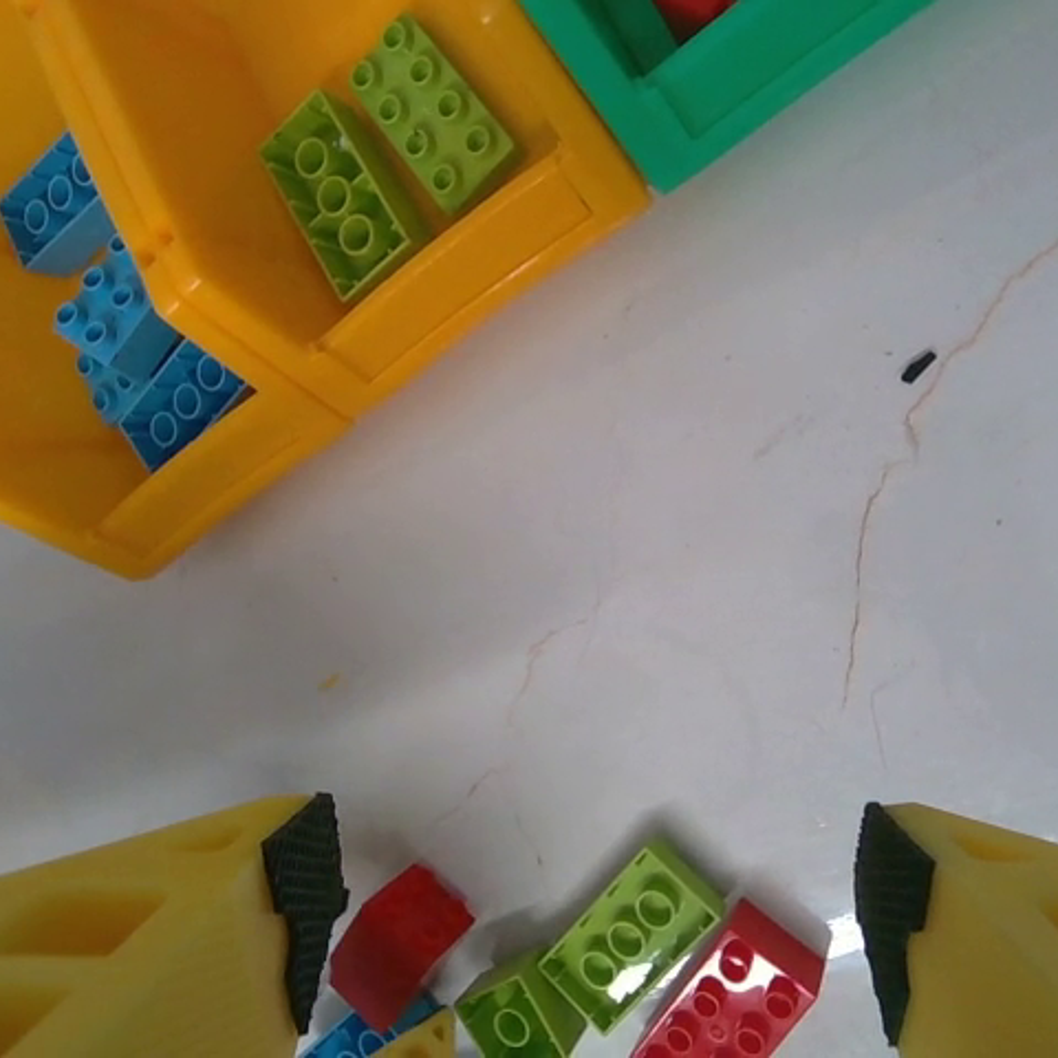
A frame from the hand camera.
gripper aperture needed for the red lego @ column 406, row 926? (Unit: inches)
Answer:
1.3 inches.
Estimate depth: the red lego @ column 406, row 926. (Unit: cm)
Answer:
29.6 centimetres.
